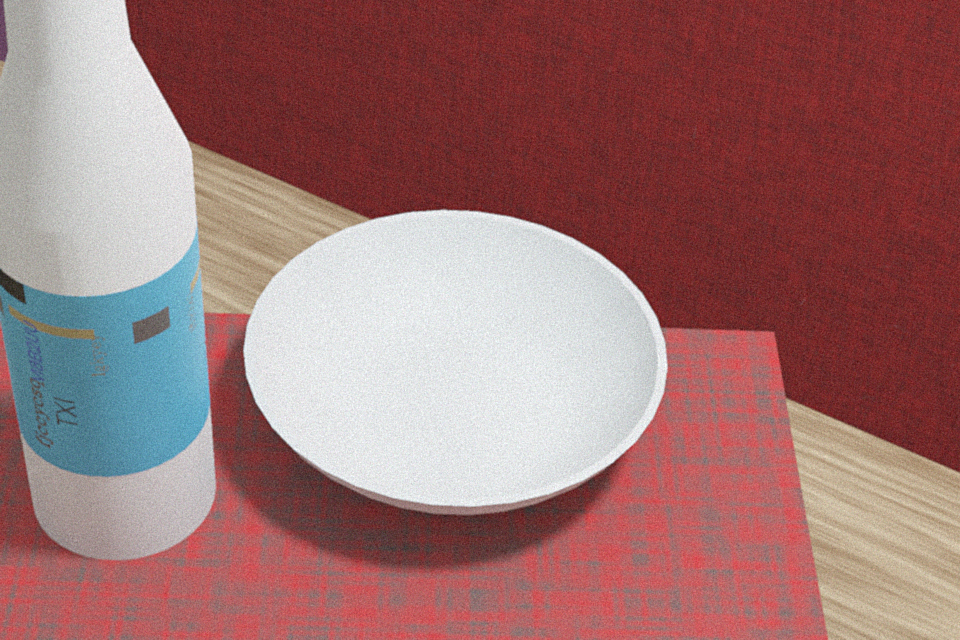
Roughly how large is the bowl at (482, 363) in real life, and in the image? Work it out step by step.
Physical size: about 14.2 cm
Opposite edges: (245, 363), (666, 363)
Size in pixels = 666 - 245 = 421 px
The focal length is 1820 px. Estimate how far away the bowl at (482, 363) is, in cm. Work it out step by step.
Distance from the camera = focal length * physical size / size in pixels = 1820 * 14.2 / 421 = 61.4 cm
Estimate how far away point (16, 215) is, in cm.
49.1
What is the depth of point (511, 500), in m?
0.567
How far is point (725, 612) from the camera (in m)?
0.581
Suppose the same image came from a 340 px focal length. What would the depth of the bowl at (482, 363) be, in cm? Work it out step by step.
Distance from the camera = focal length * physical size / size in pixels = 340 * 14.2 / 421 = 11.5 cm
